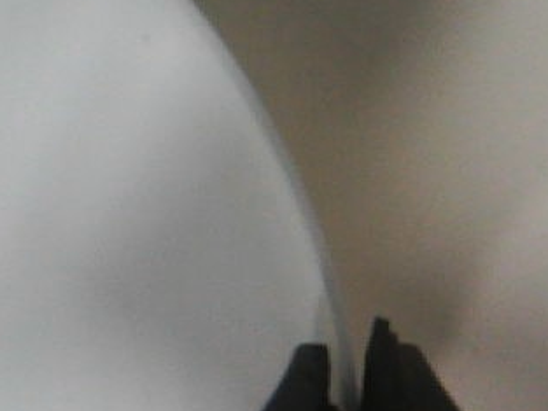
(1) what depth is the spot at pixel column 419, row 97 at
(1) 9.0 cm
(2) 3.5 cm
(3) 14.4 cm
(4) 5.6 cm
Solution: 3
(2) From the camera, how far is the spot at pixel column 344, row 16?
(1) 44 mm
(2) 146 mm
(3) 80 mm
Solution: 2
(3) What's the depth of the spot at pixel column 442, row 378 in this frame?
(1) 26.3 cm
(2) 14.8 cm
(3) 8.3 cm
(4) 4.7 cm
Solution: 2
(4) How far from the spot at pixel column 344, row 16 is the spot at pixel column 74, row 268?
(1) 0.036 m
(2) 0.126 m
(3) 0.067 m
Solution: 3
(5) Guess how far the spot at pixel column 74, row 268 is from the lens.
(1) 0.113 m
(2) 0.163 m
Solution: 2
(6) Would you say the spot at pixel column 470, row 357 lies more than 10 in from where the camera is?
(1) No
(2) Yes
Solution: 1
